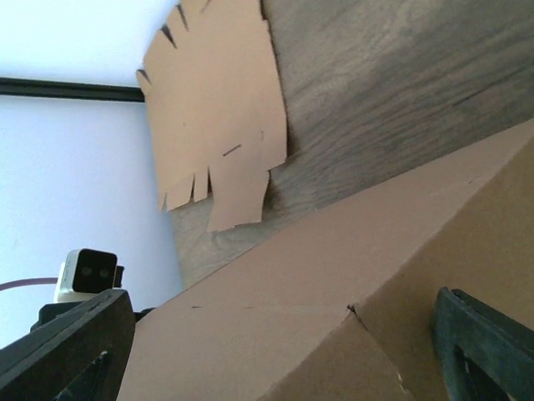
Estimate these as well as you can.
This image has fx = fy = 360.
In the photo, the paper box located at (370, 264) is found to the right of the gripper.
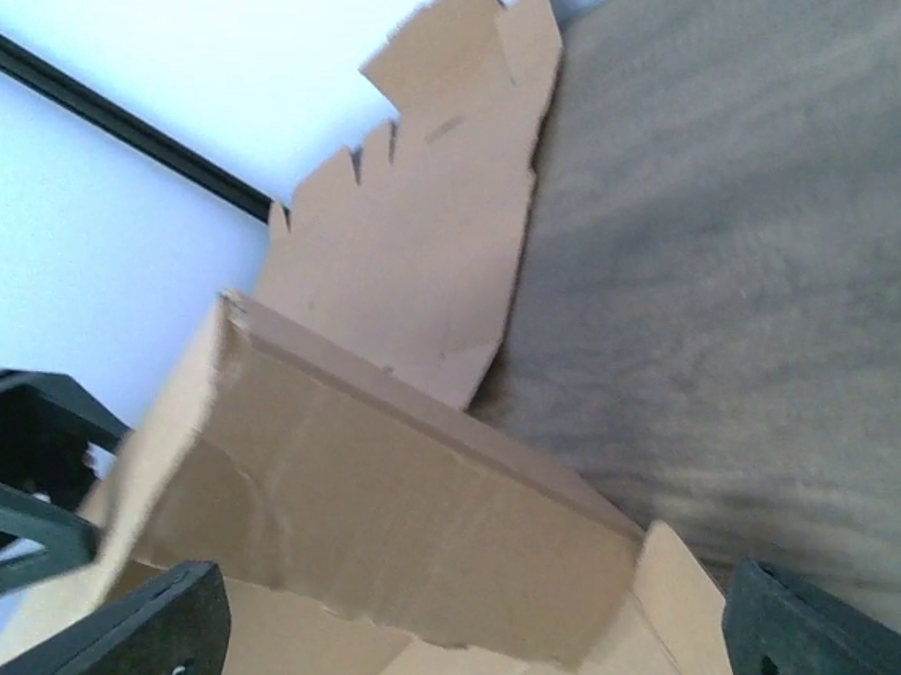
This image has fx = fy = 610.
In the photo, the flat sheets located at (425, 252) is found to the left of the gripper.
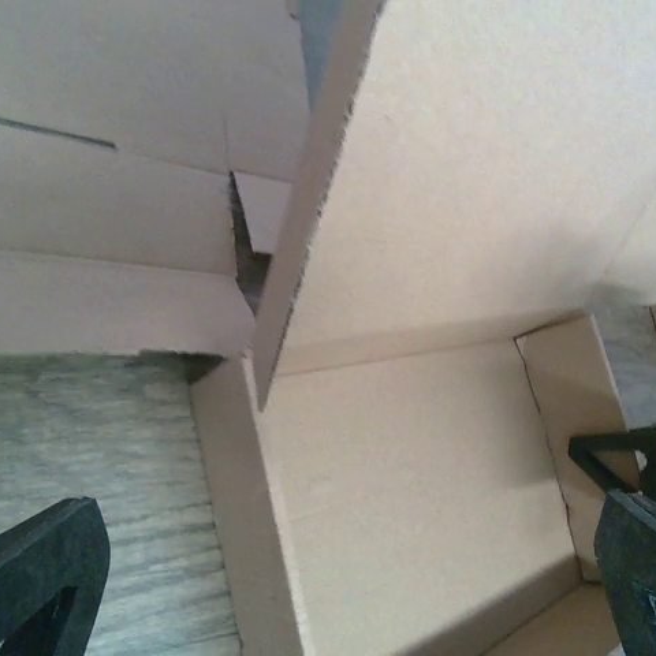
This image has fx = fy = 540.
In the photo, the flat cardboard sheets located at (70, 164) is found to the left of the gripper.
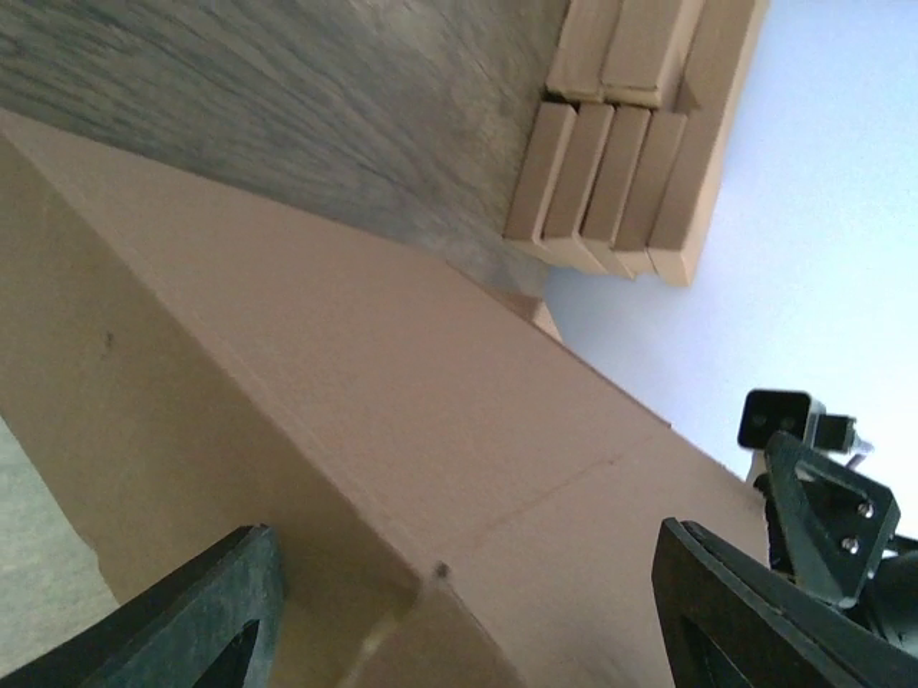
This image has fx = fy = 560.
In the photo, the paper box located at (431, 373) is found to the left of the gripper.
